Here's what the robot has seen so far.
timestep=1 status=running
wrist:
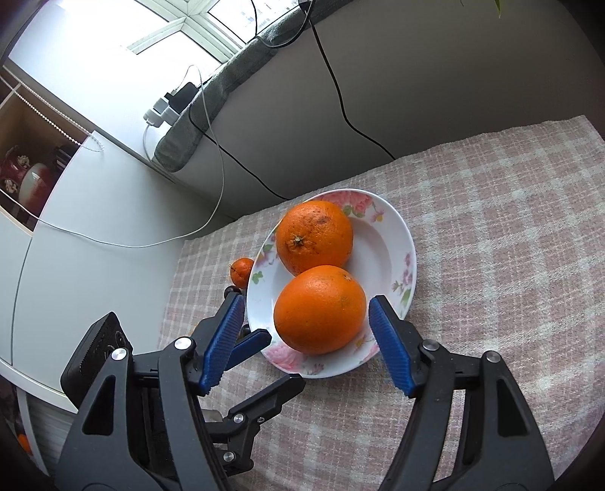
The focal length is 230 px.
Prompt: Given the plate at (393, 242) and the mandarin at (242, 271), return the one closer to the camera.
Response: the plate

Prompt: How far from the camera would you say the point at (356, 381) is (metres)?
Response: 0.166 meters

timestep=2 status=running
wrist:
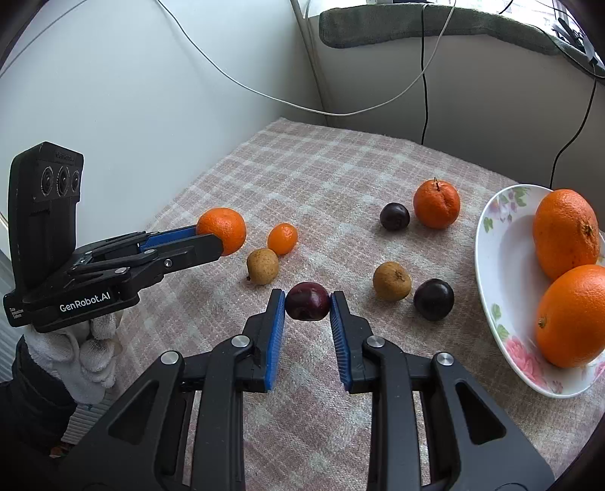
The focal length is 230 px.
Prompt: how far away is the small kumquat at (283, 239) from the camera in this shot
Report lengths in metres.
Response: 0.195 meters

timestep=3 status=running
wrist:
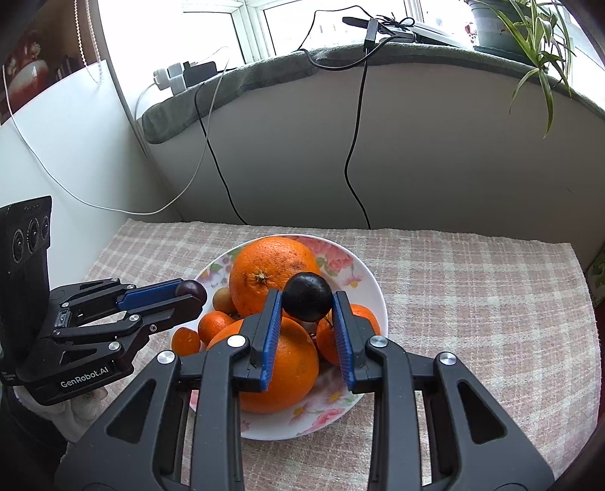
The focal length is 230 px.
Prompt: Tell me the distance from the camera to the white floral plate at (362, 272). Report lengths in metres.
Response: 0.178 meters

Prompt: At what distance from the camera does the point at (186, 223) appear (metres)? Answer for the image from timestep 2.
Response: 0.269 meters

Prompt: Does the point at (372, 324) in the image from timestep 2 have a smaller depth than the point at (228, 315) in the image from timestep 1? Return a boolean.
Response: false

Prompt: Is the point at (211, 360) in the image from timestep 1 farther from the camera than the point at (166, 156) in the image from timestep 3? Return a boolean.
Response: false

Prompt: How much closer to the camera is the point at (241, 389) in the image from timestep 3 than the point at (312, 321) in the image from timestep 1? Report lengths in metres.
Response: 0.079 meters

